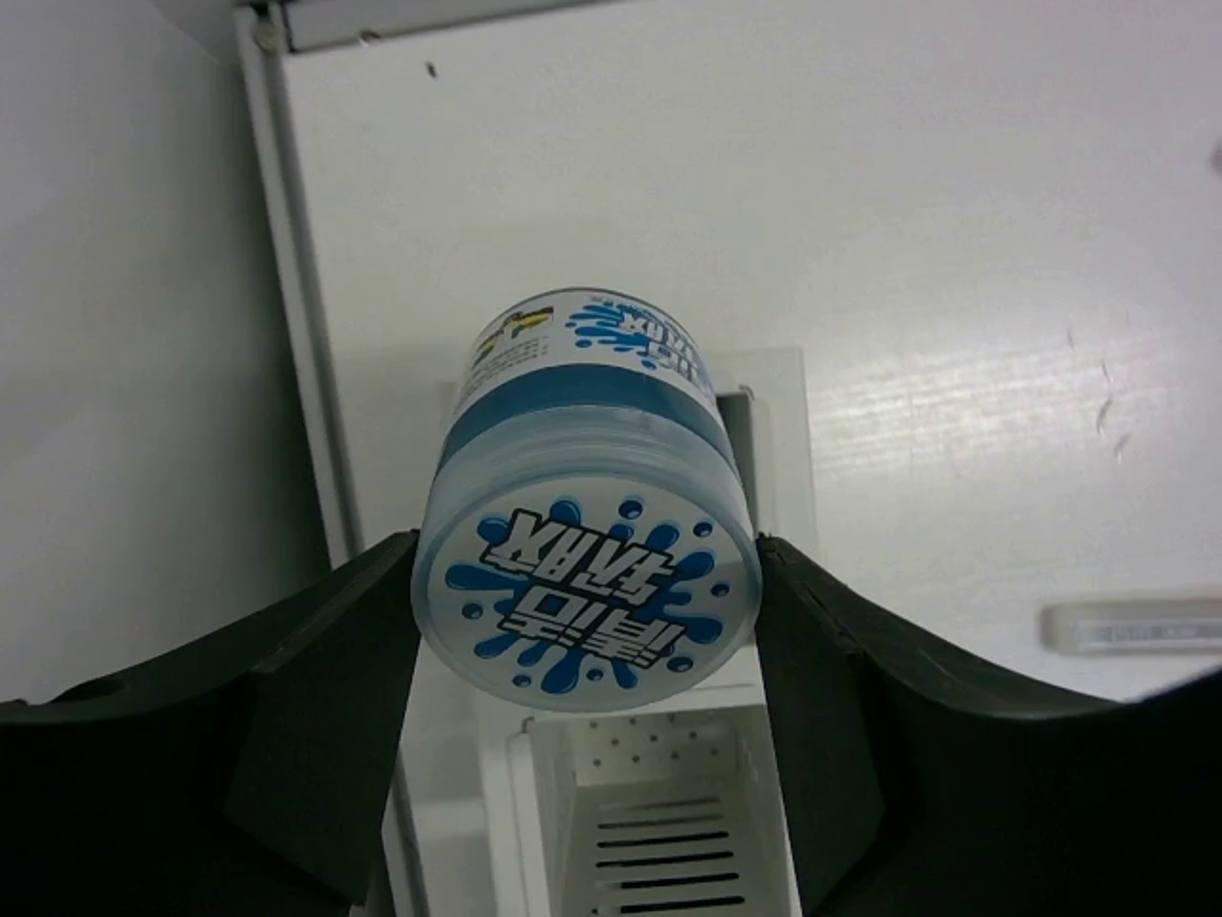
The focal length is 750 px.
Operator: What's the physical length of the blue-capped jar near (583, 459)?
Robot: roughly 3.4 inches
Operator: Looking at the blue-capped jar near (583, 459), how wide is it?
Robot: roughly 2.2 inches
Operator: Along the viewing direction, how far away is the blue-capped jar near (583, 459)?
Robot: roughly 4.6 inches
